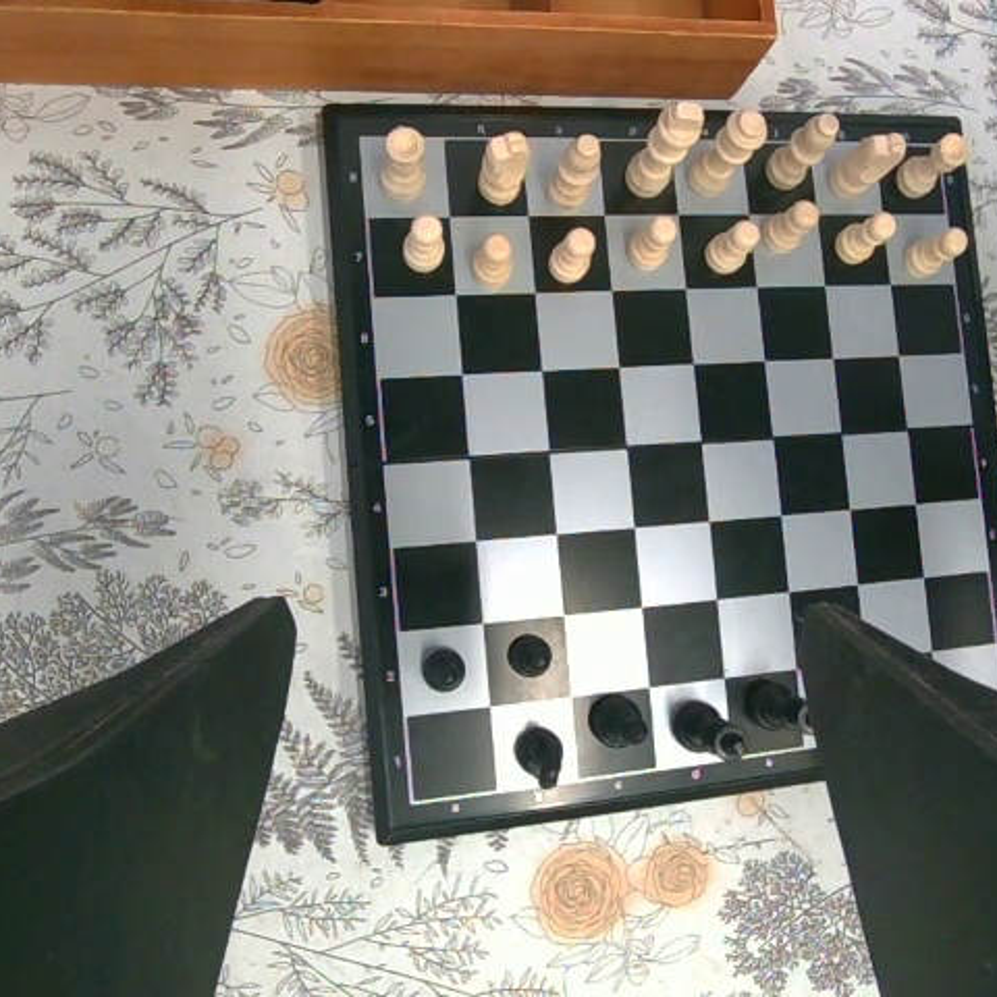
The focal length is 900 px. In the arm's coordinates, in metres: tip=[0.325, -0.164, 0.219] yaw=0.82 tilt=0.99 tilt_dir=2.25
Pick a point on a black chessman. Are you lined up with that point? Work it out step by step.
Black chessman: at (709, 736)
Where the gripper would land if it went straight down: (447, 608)
Offset right in the image ~ 0.101 m
Offset up in the image ~ -0.049 m
Image right, in the arm's axes = (cos(yaw), sin(yaw)) = (cos(0.82), sin(0.82)) = (0.682, 0.731)
Image up, in the arm's axes = (-sin(yaw), cos(yaw)) = (-0.731, 0.682)
Move = offset right * image right + offset up * image up = 0.101 * (0.682, 0.731) + (-0.049) * (-0.731, 0.682) = (0.105, 0.040) m
Target = tip + move = (0.325, -0.164) + (0.105, 0.040) = (0.430, -0.124) m
Distance to move = sqrt(0.105**2 + 0.040**2) = 0.112 m
Lined up (within 0.02 m)? 0.112 >= 0.02, so no
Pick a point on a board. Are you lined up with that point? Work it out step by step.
Board: at (671, 451)
Where the gripper would land if it went straight down: (447, 608)
Offset right in the image ~ 0.089 m
Offset up in the image ~ 0.063 m
Image right, in the arm's axes = (cos(yaw), sin(yaw)) = (cos(0.82), sin(0.82)) = (0.682, 0.731)
Image up, in the arm's axes = (-sin(yaw), cos(yaw)) = (-0.731, 0.682)
Move = offset right * image right + offset up * image up = 0.089 * (0.682, 0.731) + 0.063 * (-0.731, 0.682) = (0.015, 0.108) m
Target = tip + move = (0.325, -0.164) + (0.015, 0.108) = (0.340, -0.056) m
Distance to move = sqrt(0.015**2 + 0.108**2) = 0.109 m
Lined up (within 0.02 m)? 0.109 >= 0.02, so no
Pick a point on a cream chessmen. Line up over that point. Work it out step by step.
Cream chessmen: at (917, 177)
Where the gripper would land if it went straight down: (447, 608)
Offset right in the image ~ 0.198 m
Offset up in the image ~ 0.186 m
Image right, in the arm's axes = (cos(yaw), sin(yaw)) = (cos(0.82), sin(0.82)) = (0.682, 0.731)
Image up, in the arm's axes = (-sin(yaw), cos(yaw)) = (-0.731, 0.682)
Move = offset right * image right + offset up * image up = 0.198 * (0.682, 0.731) + 0.186 * (-0.731, 0.682) = (-0.001, 0.272) m
Target = tip + move = (0.325, -0.164) + (-0.001, 0.272) = (0.324, 0.108) m
Distance to move = sqrt((-0.001)**2 + 0.272**2) = 0.272 m
Already lined up (within 0.02 m)? 0.272 >= 0.02, so no
